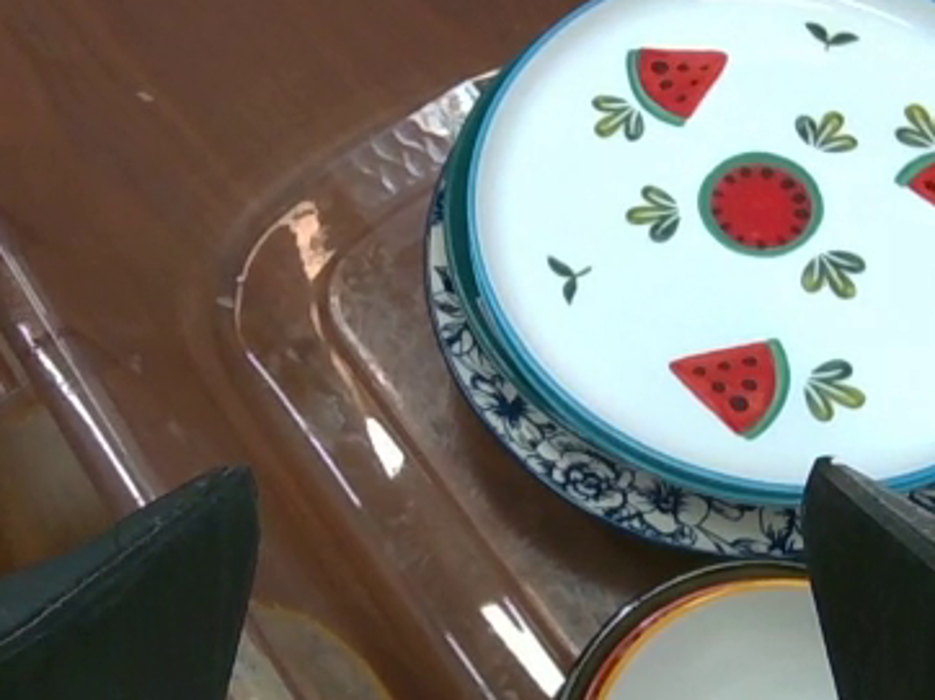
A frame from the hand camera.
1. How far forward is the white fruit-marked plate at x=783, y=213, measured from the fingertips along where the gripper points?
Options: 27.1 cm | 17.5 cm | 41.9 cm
17.5 cm
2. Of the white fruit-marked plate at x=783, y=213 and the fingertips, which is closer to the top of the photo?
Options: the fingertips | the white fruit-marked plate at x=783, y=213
the white fruit-marked plate at x=783, y=213
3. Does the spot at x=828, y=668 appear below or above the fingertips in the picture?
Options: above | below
below
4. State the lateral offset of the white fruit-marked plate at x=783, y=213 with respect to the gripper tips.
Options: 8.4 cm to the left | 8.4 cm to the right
8.4 cm to the right
